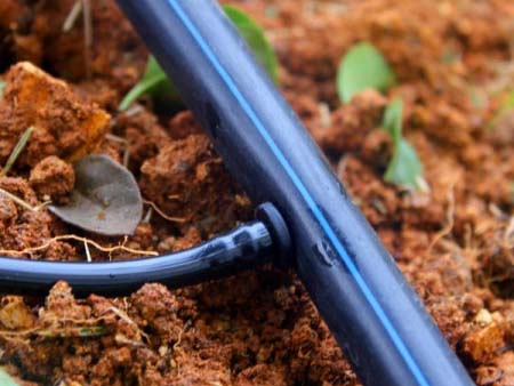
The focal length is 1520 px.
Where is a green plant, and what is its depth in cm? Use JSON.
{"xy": [167, 87], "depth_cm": 35.1}
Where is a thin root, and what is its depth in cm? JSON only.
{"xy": [448, 219], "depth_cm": 35.9}
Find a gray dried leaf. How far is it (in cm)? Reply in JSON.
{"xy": [103, 198], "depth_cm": 31.4}
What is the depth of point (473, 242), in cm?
35.2
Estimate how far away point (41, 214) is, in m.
0.305
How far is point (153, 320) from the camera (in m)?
0.291
